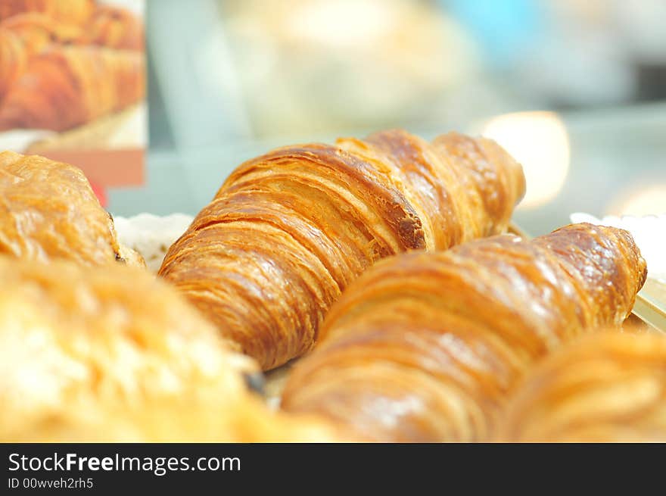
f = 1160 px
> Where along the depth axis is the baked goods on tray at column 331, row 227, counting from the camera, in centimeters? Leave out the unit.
39
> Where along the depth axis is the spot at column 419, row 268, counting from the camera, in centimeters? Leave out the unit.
34
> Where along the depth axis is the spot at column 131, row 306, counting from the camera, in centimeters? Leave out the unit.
30
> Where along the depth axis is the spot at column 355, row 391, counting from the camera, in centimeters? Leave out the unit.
32
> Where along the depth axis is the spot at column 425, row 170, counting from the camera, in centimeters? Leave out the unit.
42
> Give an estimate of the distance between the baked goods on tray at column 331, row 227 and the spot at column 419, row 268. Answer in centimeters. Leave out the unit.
6
